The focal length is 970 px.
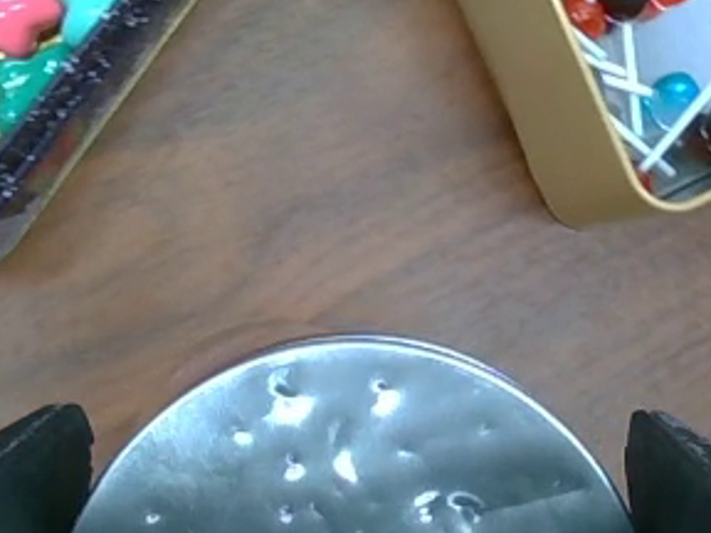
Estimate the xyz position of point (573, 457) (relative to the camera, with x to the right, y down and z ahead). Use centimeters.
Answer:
(3.0, 2.7, 13.2)

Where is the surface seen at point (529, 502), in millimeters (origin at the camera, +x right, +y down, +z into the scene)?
(24, 33, 131)

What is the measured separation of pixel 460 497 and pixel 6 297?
140 millimetres

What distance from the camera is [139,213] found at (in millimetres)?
237

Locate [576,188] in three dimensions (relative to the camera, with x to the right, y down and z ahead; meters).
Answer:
(0.054, -0.019, 0.232)

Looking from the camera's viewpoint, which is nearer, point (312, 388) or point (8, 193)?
point (312, 388)

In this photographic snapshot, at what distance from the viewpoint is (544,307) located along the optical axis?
0.831 feet

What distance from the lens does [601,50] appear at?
25.2 cm

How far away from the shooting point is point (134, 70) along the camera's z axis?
0.225m

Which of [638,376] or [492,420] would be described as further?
[638,376]

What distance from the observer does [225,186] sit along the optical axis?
0.789 feet

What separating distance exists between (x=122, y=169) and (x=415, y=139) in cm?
7.4

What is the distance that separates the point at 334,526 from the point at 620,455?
0.145 metres

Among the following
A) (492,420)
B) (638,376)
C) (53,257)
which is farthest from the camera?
(638,376)

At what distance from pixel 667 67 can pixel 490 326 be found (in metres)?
0.086

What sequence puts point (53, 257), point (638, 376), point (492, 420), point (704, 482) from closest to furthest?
point (704, 482)
point (492, 420)
point (53, 257)
point (638, 376)

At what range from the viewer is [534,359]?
0.827 ft

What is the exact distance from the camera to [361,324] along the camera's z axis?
0.245 metres

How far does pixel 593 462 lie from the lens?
0.132m

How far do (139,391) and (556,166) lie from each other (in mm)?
115

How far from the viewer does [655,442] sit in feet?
0.433

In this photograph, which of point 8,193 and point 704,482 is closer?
point 704,482

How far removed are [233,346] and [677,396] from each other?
12.1 centimetres
